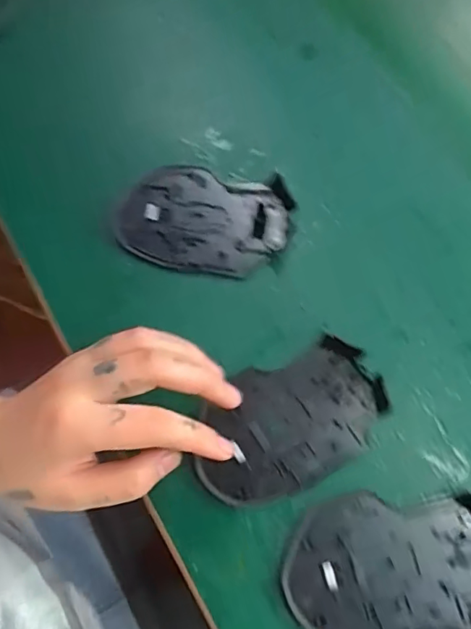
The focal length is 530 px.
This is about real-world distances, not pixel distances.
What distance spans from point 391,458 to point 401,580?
2.53 inches

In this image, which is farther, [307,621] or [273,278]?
[273,278]

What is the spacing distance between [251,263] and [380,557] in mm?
188

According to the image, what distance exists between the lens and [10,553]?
0.34 m

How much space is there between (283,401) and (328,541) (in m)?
0.08

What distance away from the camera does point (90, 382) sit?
25.6 centimetres

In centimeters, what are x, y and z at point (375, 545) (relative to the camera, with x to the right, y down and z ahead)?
(7.6, 12.8, 29.2)

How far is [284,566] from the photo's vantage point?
286 mm

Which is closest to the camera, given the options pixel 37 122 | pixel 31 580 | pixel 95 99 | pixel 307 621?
pixel 307 621

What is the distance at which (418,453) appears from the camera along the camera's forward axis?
0.31m

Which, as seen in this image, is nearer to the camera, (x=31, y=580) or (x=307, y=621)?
(x=307, y=621)

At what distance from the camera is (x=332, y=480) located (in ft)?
1.00

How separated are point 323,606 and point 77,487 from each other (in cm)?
14.5

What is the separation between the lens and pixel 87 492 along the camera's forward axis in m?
0.26

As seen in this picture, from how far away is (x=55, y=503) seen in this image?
0.27 meters

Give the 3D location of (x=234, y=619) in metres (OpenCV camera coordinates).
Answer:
(-0.001, 0.163, 0.278)

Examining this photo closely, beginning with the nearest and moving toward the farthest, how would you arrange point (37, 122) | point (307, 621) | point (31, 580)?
point (307, 621) < point (31, 580) < point (37, 122)

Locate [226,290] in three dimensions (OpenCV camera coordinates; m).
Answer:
(-0.007, -0.014, 0.338)

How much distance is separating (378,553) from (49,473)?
0.597ft

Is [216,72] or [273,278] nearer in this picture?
[273,278]

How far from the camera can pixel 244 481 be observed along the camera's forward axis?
0.988ft

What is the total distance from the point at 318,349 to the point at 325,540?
10.9cm

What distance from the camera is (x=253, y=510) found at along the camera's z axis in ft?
0.97
